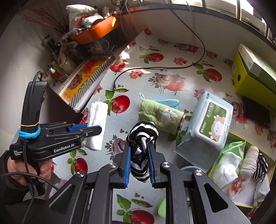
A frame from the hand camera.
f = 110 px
Operator: distance from camera to the striped sock @ <141, 136> in m? Just the number.
Robot: 0.113
Operator: How much distance separates the camera from point <216, 174> in m? Just the number.
Robot: 0.150
Operator: how far between point <162, 190> and the striped sock @ <141, 136>
Answer in m. Just the number.
Robot: 0.187
